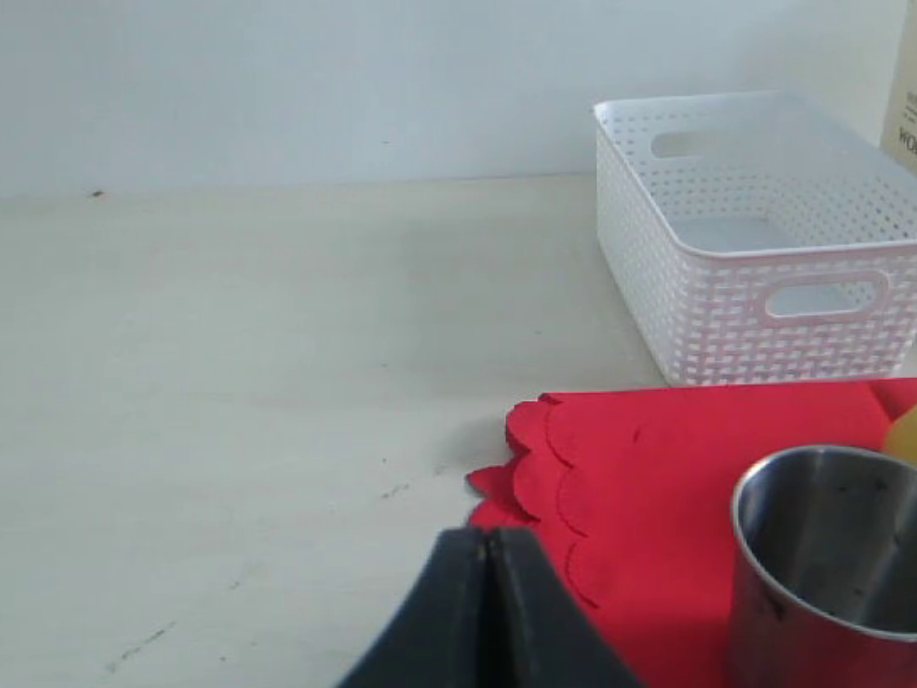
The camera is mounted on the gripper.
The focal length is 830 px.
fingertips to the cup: 22.0 centimetres
